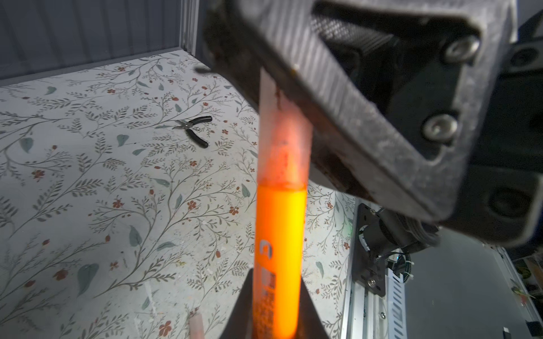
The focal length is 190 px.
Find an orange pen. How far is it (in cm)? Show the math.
Position in the image: (270, 310)
Opposite edges: (256, 204), (305, 205)
Apparent span = sqrt((305 - 256)^2 + (205 - 204)^2) = 49 px
Physical span ≈ 1.4 cm
Distance from the camera = focal length * physical span / apparent span = 190 * 1.4 / 49 = 5.4 cm
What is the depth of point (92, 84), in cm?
41.4
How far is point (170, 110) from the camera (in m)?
0.456
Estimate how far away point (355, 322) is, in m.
0.325
